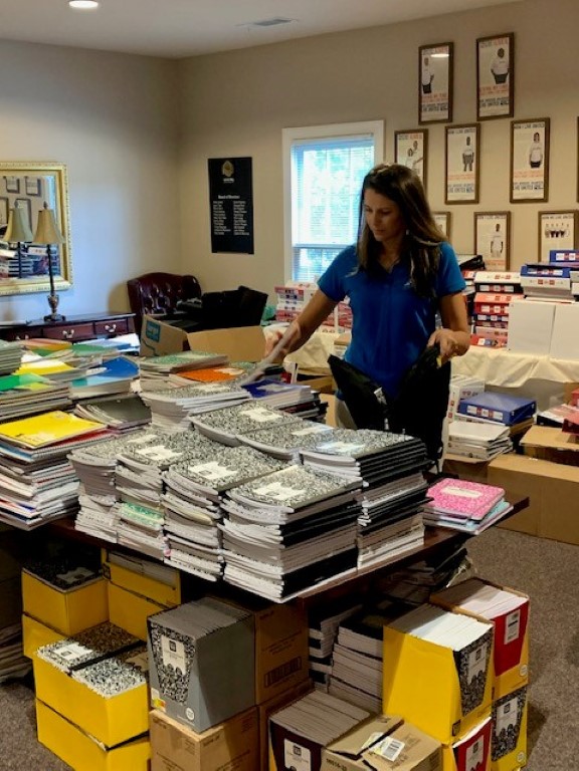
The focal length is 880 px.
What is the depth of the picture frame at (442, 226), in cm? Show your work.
Opposite edges: (446, 211), (448, 240)
Real span ≈ 20.1 cm
Apparent span = sqrt((448 - 446)^2 + (240 - 211)^2) = 29 px
Distance from the camera = focal length * real span / apparent span = 880 * 20.1 / 29 = 609.9 cm
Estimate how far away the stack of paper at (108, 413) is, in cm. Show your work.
Opposite edges: (76, 414), (146, 404)
Real span ≈ 21.8 cm
Apparent span = sqrt((146 - 76)^2 + (414 - 404)^2) = 71 px
Distance from the camera = focal length * real span / apparent span = 880 * 21.8 / 71 = 270.2 cm
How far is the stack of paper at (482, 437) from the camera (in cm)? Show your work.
Opposite edges: (445, 436), (512, 444)
Real span ≈ 33.3 cm
Apparent span = sqrt((512 - 445)^2 + (444 - 436)^2) = 67 px
Distance from the camera = focal length * real span / apparent span = 880 * 33.3 / 67 = 437.4 cm
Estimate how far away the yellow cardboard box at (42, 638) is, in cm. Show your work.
Opposite edges: (30, 617), (30, 659)
Real span ≈ 12.8 cm
Apparent span = 659 - 617 = 42 px
Distance from the camera = focal length * real span / apparent span = 880 * 12.8 / 42 = 268.2 cm
